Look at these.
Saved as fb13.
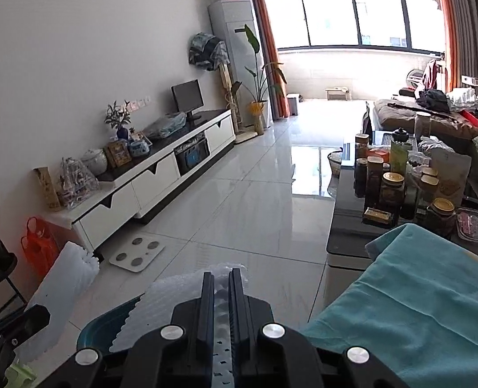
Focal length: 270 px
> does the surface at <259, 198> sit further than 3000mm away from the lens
No.
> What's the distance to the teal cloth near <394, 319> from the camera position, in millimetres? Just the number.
220
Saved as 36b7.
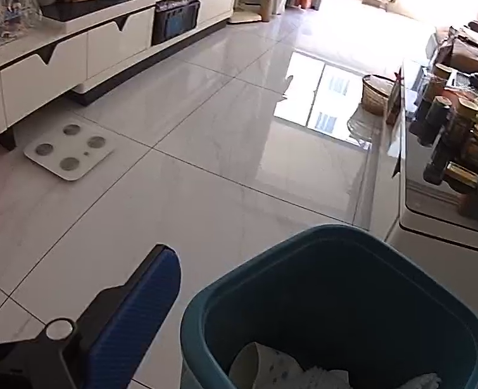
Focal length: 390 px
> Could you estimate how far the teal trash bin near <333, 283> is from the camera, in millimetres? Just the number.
342
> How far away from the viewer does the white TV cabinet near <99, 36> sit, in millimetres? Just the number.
1508
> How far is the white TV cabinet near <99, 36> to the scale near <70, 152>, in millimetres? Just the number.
521
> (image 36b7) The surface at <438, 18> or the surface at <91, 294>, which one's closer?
surface at <91, 294>
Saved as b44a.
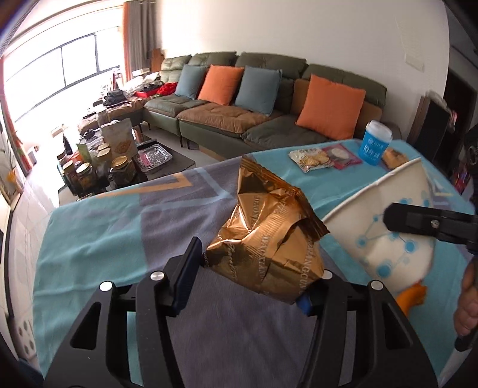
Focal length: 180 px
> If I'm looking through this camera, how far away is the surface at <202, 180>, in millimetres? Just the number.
235
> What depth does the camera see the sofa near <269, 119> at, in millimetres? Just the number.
1238
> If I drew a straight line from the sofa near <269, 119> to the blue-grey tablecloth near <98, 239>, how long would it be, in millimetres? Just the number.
1284
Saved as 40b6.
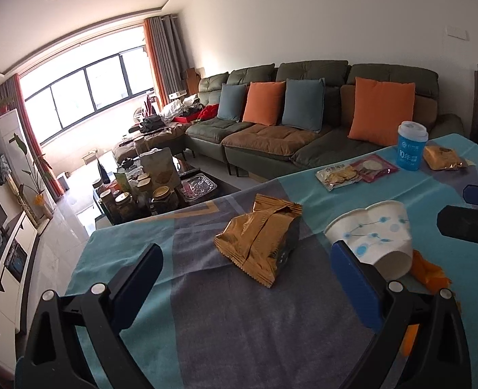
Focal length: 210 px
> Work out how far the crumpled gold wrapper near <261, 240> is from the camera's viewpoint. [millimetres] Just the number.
198
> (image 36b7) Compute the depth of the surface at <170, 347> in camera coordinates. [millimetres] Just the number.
868
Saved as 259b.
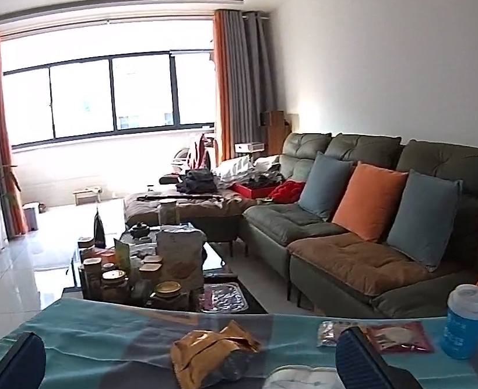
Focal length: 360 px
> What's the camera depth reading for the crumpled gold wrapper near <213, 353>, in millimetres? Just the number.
331
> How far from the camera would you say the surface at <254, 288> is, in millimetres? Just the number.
2204
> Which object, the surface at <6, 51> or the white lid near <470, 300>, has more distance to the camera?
surface at <6, 51>
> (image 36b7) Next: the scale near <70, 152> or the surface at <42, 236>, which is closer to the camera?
surface at <42, 236>
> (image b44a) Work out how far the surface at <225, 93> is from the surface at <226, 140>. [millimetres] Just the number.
629
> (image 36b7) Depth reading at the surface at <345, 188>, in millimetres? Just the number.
1489
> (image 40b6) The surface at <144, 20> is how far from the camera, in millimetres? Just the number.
2394
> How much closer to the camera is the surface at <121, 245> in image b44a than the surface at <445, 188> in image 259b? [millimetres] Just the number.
1199
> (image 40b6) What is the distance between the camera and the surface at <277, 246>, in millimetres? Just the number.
190
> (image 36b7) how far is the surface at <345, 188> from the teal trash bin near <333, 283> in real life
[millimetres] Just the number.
1198
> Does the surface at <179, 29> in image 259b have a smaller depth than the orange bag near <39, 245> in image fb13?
No.
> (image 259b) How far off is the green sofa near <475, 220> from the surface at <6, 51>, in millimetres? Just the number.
4929
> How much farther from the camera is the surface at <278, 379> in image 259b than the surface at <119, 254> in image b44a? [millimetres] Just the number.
145
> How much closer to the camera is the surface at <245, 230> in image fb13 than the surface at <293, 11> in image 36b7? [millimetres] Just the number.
1782
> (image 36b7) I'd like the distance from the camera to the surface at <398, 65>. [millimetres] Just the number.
2764
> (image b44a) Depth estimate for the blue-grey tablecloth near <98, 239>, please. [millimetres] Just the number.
156
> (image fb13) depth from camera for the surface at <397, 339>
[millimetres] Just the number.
200
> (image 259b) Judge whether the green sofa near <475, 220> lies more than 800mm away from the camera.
Yes.
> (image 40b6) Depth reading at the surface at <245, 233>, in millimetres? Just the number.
208
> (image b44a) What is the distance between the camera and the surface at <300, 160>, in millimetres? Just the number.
270
